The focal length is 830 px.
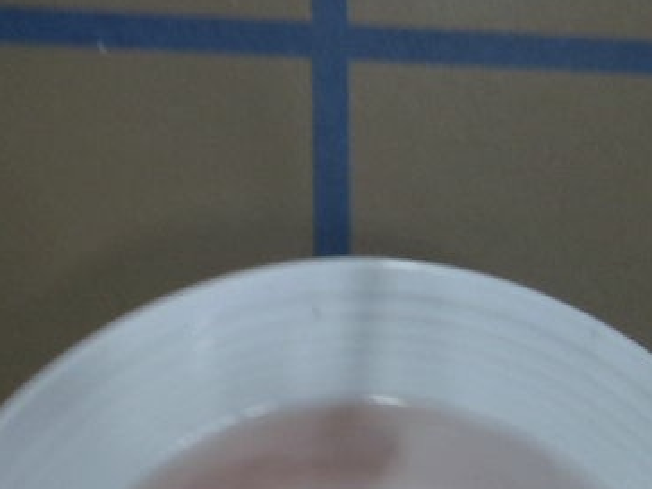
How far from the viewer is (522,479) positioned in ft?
0.63

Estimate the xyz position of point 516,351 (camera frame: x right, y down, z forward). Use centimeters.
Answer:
(4.3, 2.4, 19.0)

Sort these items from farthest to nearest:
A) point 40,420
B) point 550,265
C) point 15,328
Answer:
point 550,265, point 15,328, point 40,420

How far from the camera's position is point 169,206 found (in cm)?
21.6

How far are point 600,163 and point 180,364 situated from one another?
129 millimetres

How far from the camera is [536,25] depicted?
238mm

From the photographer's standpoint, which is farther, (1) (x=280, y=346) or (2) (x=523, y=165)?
(2) (x=523, y=165)

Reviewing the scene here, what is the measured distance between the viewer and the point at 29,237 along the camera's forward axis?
0.688ft

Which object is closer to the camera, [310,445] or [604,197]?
[310,445]

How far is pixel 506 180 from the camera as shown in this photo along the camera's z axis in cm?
23.0

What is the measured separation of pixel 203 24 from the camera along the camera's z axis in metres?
0.22

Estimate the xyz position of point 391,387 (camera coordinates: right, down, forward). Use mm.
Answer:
(15, 32, 186)

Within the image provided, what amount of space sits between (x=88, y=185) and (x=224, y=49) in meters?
0.05

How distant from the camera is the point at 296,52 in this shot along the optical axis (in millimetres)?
225

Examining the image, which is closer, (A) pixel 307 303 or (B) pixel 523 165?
(A) pixel 307 303

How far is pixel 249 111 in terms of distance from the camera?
0.22 m

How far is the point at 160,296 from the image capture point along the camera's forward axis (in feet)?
0.69

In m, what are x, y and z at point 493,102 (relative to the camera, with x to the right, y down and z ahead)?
(0.045, -0.038, 0.233)

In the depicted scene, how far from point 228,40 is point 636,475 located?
147mm

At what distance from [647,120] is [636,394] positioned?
0.08 metres

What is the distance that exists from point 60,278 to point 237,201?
5.0 centimetres

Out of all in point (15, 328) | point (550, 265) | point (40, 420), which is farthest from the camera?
point (550, 265)
